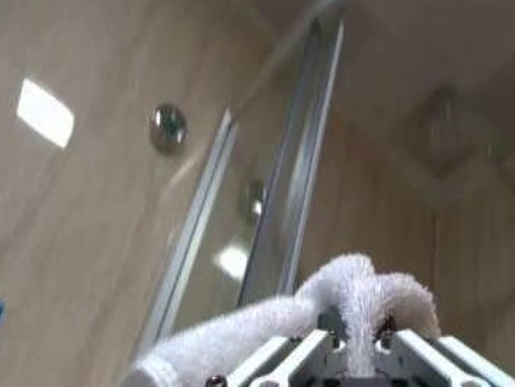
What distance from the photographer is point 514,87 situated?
4.260ft

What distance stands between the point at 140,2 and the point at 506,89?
1.068 m

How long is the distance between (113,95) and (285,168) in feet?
1.798

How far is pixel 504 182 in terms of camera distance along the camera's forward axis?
1.438m

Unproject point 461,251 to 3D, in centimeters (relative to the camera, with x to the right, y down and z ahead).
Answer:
(69.2, 15.0, 148.9)

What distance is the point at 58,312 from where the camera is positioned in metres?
0.909

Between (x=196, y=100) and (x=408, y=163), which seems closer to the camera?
(x=196, y=100)

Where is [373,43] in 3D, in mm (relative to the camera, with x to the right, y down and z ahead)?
(353, -342, 1366)

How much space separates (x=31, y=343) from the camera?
87.2 centimetres

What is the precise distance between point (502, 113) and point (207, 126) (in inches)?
35.82

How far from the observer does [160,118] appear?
1.162 m

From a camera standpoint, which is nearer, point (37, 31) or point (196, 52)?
point (37, 31)

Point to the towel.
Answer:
(356, 286)

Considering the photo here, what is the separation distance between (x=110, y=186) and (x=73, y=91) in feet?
0.591

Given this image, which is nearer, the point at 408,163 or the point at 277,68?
the point at 277,68

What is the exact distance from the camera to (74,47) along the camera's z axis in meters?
1.111

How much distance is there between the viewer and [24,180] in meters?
0.952

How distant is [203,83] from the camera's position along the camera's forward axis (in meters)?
1.294
